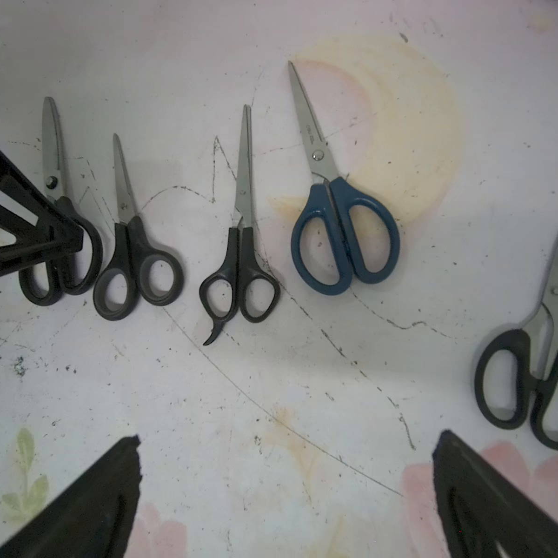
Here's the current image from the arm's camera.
Can you tell me how I should move the hand, sideways, vertically and forward or back, to get to the blue-handled scissors at column 335, row 196?
A: right: 33 millimetres, then down: 39 millimetres, then forward: 142 millimetres B: left: 33 millimetres, then up: 39 millimetres, then forward: 142 millimetres C: right: 33 millimetres, then up: 39 millimetres, then forward: 142 millimetres D: left: 33 millimetres, then down: 39 millimetres, then forward: 142 millimetres
Answer: C
Distance between end-effector fingertips and the small black scissors at column 134, row 258?
A: 178 millimetres B: 369 millimetres
Answer: A
Quick one: is the slim black scissors at column 239, row 272 leftward of the tool tip?
A: Yes B: No
Answer: A
